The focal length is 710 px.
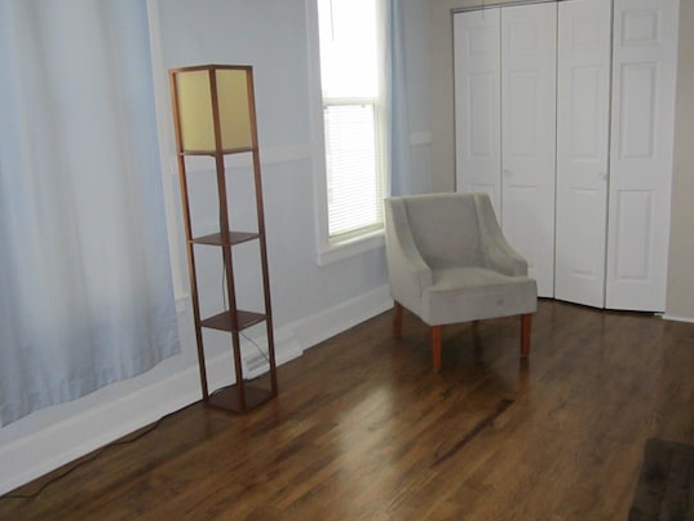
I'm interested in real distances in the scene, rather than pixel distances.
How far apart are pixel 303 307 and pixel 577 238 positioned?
1.87 metres

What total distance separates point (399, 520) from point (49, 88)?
1.96m

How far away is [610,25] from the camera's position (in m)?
4.16

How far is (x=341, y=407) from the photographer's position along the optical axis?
326 centimetres

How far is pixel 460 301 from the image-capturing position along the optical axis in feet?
11.9

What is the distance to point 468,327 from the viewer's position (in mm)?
4334

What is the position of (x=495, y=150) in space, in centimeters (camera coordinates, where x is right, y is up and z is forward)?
(102, 75, 480)

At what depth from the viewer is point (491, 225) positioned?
4174 millimetres

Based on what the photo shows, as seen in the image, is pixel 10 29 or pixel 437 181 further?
pixel 437 181

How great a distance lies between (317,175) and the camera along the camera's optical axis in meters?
4.02

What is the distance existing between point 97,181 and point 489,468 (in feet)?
6.13

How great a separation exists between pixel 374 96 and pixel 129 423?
2.49 m

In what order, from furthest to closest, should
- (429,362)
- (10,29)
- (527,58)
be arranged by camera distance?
(527,58)
(429,362)
(10,29)

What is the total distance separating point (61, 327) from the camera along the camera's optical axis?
2697 mm

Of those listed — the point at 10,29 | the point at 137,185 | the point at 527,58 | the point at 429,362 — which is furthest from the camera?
the point at 527,58

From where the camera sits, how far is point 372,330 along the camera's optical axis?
436 cm

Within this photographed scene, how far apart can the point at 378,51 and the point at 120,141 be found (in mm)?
2094

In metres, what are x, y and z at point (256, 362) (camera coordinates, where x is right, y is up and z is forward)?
(-0.47, -0.53, 3.69)

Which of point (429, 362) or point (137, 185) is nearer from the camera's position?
point (137, 185)

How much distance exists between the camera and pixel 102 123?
9.04 feet

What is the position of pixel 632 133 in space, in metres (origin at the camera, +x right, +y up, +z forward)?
(1.73, 0.77, 4.23)

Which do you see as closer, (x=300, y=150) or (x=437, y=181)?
(x=300, y=150)

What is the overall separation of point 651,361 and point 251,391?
2068 millimetres
